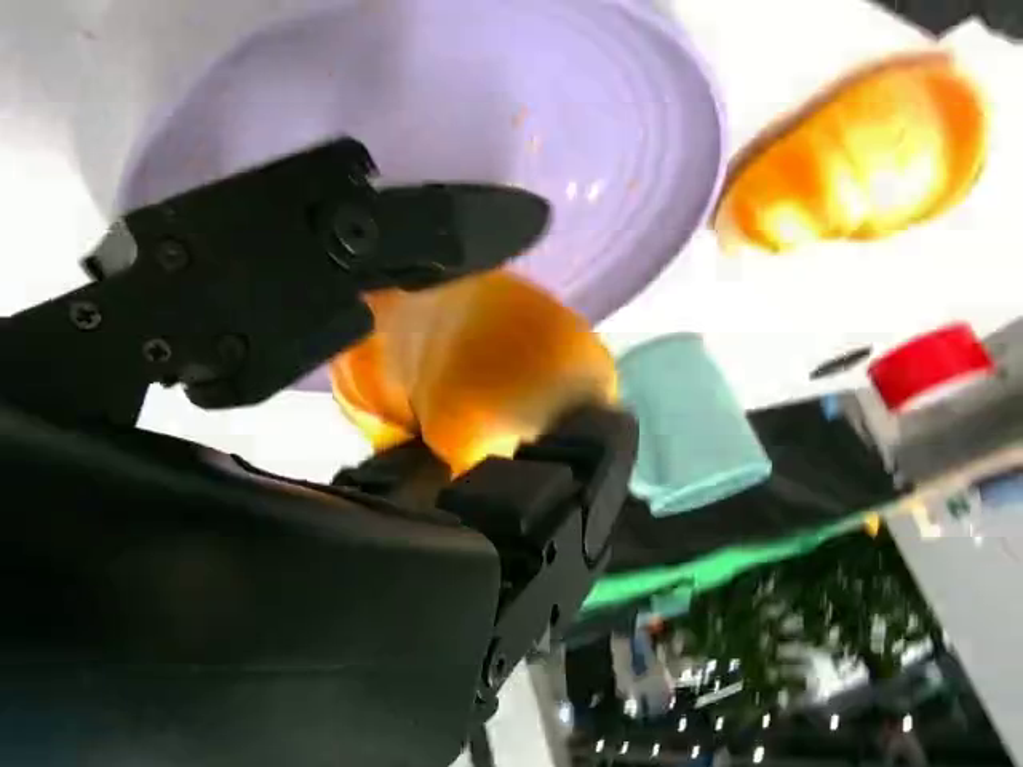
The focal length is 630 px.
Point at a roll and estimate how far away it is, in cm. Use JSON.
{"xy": [857, 152], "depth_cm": 22.3}
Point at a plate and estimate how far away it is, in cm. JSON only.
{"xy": [480, 112], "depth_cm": 18.7}
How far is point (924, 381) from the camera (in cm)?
55.7
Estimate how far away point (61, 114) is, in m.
0.156
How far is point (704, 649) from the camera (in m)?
4.177
